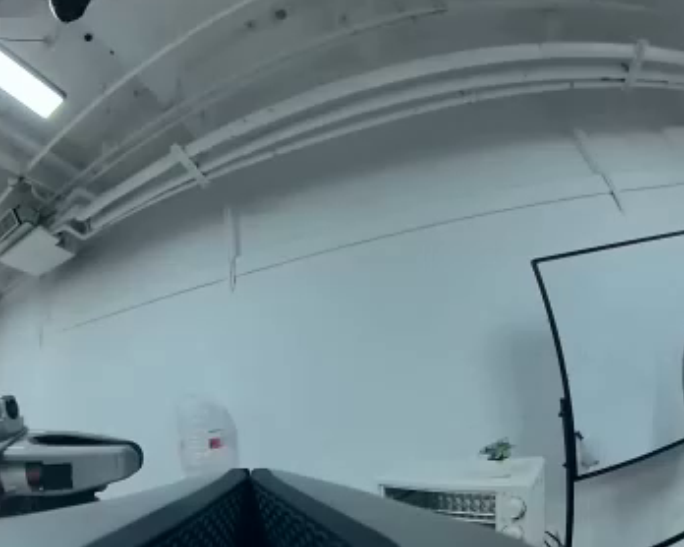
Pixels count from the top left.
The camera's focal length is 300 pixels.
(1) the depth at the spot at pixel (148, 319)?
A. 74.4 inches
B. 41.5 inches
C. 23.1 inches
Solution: A.
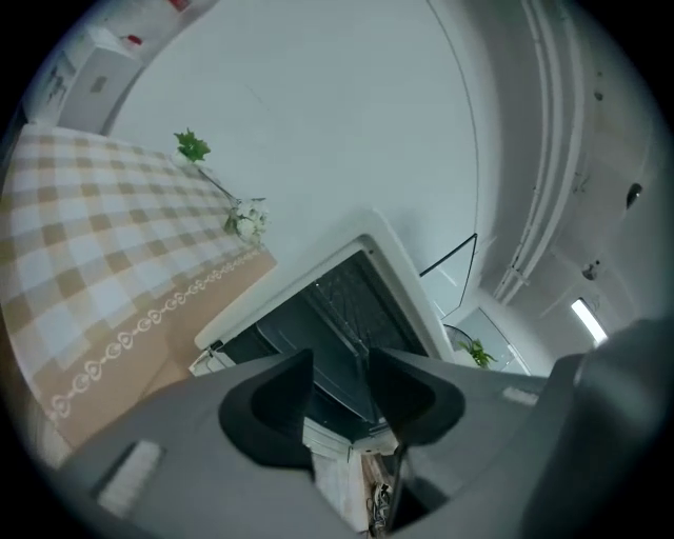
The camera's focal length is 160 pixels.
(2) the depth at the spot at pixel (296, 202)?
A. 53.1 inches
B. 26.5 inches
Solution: B.
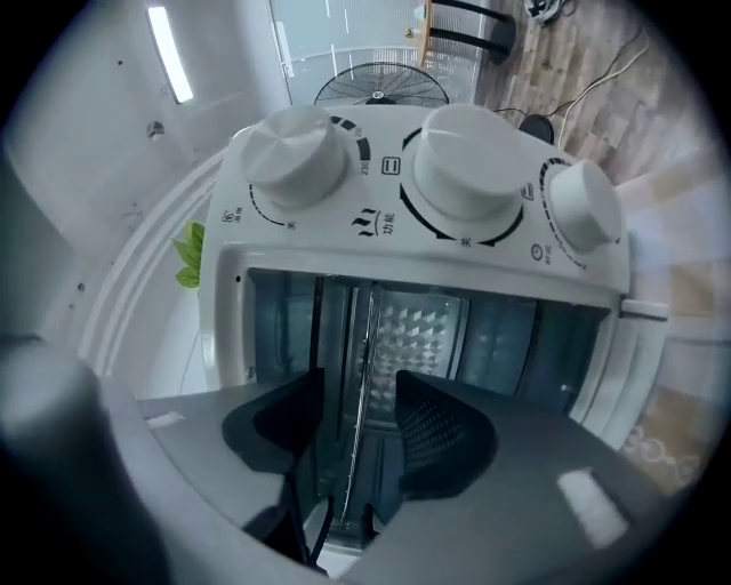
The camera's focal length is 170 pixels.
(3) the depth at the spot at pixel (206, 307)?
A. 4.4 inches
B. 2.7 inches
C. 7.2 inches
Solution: B.
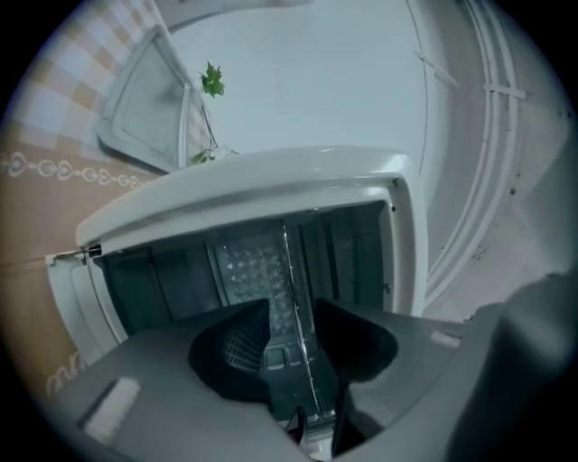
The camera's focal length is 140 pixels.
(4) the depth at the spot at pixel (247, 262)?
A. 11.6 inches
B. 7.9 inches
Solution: A.
